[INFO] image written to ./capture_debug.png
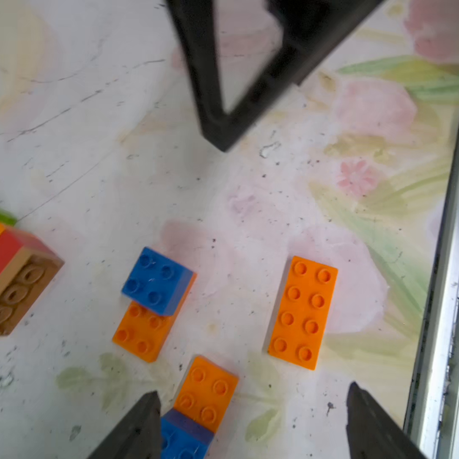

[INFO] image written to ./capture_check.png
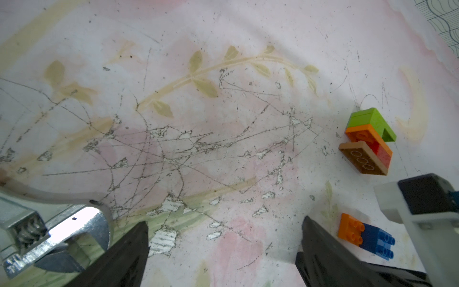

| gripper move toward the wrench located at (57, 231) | Left: 11.2 cm; down: 1.1 cm; forward: 0.7 cm |
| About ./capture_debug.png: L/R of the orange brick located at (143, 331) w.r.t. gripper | Left |
